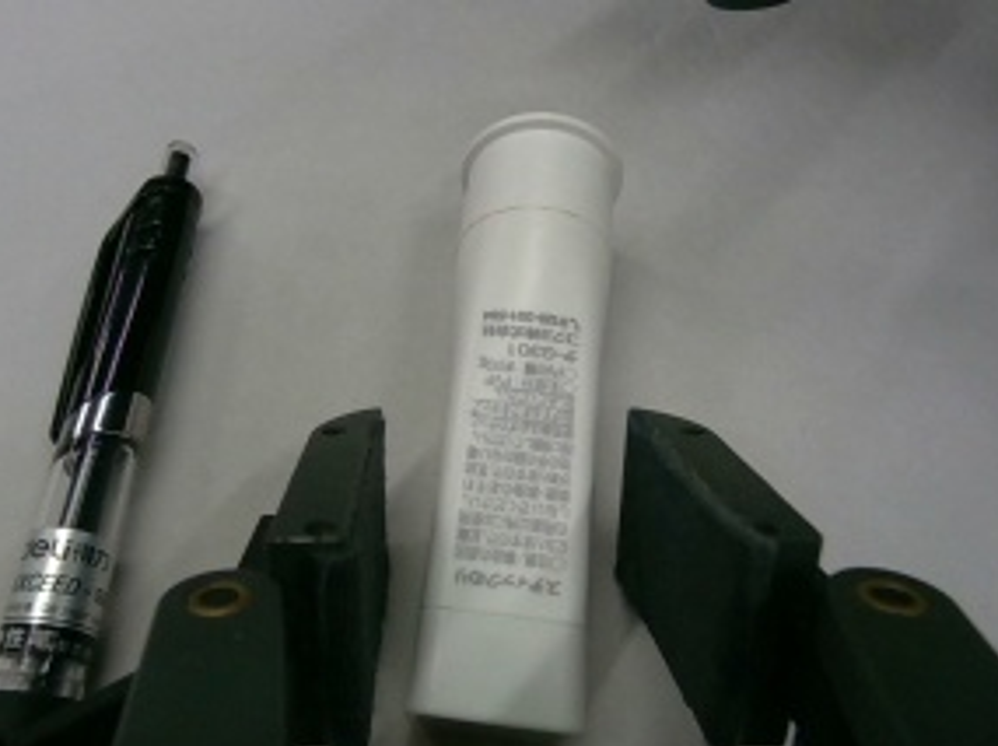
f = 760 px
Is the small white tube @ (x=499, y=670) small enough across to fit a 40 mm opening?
Yes
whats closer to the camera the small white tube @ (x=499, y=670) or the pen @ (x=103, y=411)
The small white tube
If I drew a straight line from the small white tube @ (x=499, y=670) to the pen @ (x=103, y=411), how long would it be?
0.070 m
